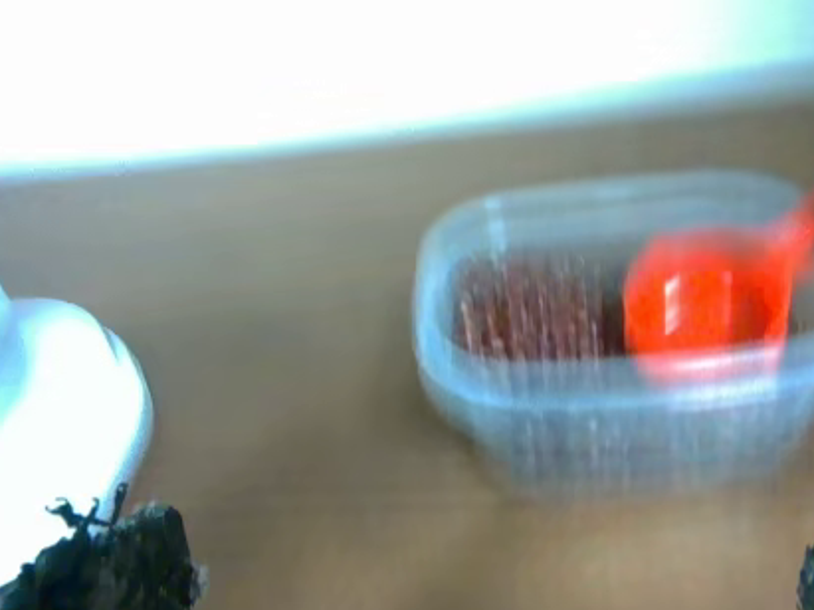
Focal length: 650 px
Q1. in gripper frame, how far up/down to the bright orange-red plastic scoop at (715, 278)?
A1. Down 0.9 inches

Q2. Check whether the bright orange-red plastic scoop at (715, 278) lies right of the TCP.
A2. Yes

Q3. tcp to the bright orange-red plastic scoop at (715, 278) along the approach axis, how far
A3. Around 6.6 inches

